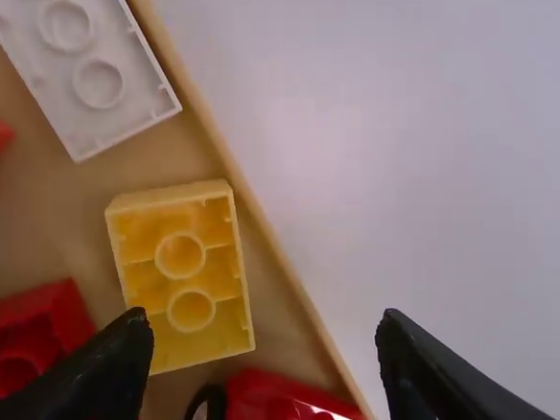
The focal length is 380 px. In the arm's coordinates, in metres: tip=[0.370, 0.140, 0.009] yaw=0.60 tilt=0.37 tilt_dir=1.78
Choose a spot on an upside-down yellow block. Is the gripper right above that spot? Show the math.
Upside-down yellow block: at (183, 271)
Going straight down, the gripper lands at: (255, 304)
Error right in the picture ≈ -0.020 m
Error up in the picture ≈ 0.012 m
Picture right, in the arm's axes = (cos(yaw), sin(yaw)) = (cos(0.60), sin(0.60)) = (0.825, 0.565)
Picture up, in the arm's axes = (-sin(yaw), cos(yaw)) = (-0.565, 0.825)
Move = error right × picture right + error up × picture up = -0.020 × (0.825, 0.565) + 0.012 × (-0.565, 0.825) = (-0.023, -0.001) m
Target = tip + move = (0.370, 0.140) + (-0.023, -0.001) = (0.347, 0.139) m
Distance to move = √((-0.023)² + (-0.001)²) = 0.023 m
Lined up (within 0.02 m)? 0.023 ≥ 0.02, so no
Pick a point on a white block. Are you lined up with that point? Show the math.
White block: at (70, 57)
Going straight down, the gripper lands at: (255, 304)
Error right in the picture ≈ -0.047 m
Error up in the picture ≈ 0.070 m
Picture right, in the arm's axes = (cos(yaw), sin(yaw)) = (cos(0.60), sin(0.60)) = (0.825, 0.565)
Picture up, in the arm's axes = (-sin(yaw), cos(yaw)) = (-0.565, 0.825)
Move = error right × picture right + error up × picture up = -0.047 × (0.825, 0.565) + 0.070 × (-0.565, 0.825) = (-0.078, 0.031) m
Target = tip + move = (0.370, 0.140) + (-0.078, 0.031) = (0.292, 0.171) m
Distance to move = √((-0.078)² + 0.031²) = 0.084 m
Lined up (within 0.02 m)? 0.084 ≥ 0.02, so no
